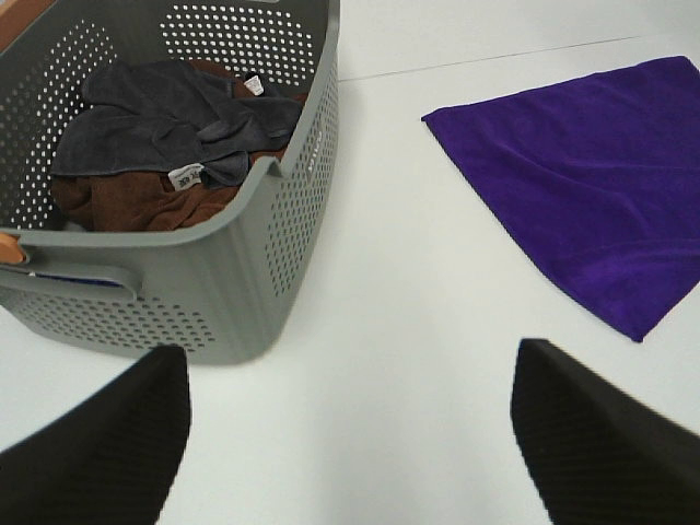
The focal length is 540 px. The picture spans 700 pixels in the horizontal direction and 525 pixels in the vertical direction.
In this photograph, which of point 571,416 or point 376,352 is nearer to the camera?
point 571,416

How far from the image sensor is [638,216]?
530mm

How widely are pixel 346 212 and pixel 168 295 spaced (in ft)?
0.801

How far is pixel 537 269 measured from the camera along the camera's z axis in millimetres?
502

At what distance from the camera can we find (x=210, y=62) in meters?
0.579

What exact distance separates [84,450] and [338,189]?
19.68 inches

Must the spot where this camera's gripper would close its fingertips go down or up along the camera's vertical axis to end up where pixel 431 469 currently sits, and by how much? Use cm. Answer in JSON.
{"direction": "down", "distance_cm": 13.7}

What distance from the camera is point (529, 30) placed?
73.9 centimetres

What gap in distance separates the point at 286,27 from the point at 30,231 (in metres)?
0.369

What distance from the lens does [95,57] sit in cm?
52.9

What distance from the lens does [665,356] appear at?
17.63 inches

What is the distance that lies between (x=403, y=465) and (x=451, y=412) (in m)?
0.055

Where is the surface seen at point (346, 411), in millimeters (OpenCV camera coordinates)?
(-2, 136, 425)

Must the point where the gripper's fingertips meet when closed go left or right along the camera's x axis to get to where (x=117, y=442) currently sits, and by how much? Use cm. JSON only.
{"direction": "left", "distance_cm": 3.6}

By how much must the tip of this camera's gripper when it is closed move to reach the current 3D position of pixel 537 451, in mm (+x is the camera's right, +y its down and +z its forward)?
(38, 11, -13)

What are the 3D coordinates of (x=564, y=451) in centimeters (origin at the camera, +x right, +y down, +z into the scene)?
(3.9, 3.8, 9.7)

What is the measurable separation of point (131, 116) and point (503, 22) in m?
0.517

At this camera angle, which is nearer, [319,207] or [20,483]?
[20,483]

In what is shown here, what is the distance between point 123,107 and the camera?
0.507 metres

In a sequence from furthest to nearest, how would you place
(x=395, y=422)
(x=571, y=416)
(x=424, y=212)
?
(x=424, y=212) > (x=395, y=422) > (x=571, y=416)

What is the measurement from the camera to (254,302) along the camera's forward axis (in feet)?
1.244

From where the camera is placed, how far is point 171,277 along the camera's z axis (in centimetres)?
31.9

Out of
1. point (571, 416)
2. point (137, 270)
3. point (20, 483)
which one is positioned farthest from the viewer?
point (137, 270)

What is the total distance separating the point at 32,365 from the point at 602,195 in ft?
1.804

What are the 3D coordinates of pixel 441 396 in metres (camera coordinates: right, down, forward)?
(0.074, 0.126, 0.431)

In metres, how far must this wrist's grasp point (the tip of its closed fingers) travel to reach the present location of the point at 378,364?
0.337

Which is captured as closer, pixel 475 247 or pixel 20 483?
pixel 20 483
